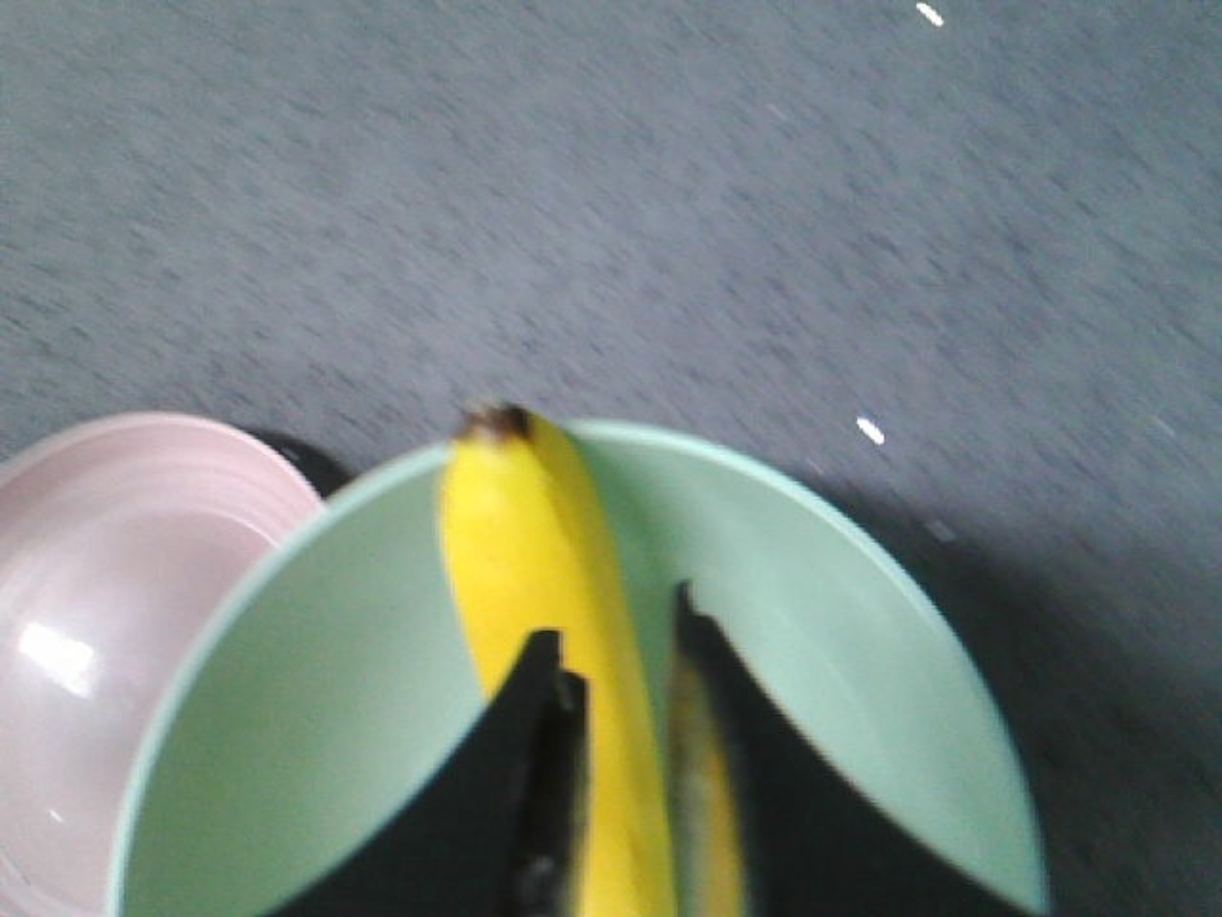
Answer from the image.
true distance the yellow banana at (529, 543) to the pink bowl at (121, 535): 22 centimeters
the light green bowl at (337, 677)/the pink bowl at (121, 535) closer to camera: the light green bowl
